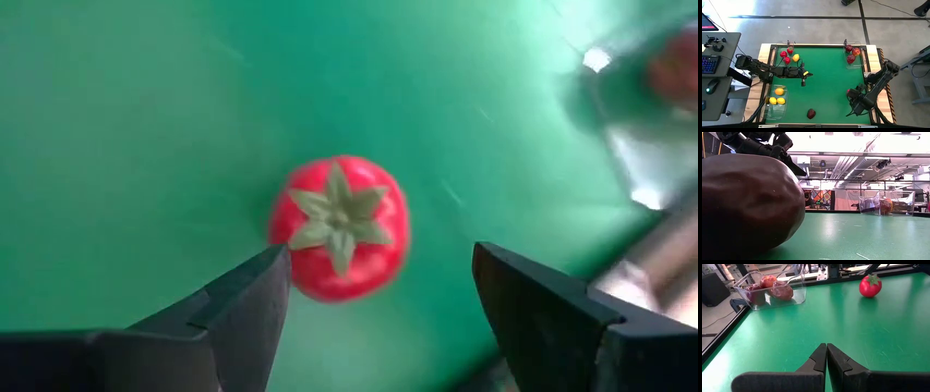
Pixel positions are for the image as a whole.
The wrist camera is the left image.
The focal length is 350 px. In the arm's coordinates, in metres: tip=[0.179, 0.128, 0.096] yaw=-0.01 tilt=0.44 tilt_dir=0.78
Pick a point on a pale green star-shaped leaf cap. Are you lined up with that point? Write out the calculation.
Pale green star-shaped leaf cap: pixel (340, 227)
Going straight down, the gripper lands at: (360, 238)
Gap right in the picture ≈ -0.007 m
Gap up in the picture ≈ 0.004 m
Picture right, in the arm's axes = (cos(yaw), sin(yaw)) = (cos(-0.01), sin(-0.01)) = (1.000, -0.010)
Picture up, in the arm's axes = (-sin(yaw), cos(yaw)) = (0.010, 1.000)
Move = gap right · picture right + gap up · picture up = -0.007 · (1.000, -0.010) + 0.004 · (0.010, 1.000) = (-0.007, 0.004) m
New position = tip + move = (0.179, 0.128) + (-0.007, 0.004) = (0.172, 0.132) m
Distance to move = √((-0.007)² + 0.004²) = 0.008 m
Lined up (within 0.02 m)? 0.008 < 0.02, so yes
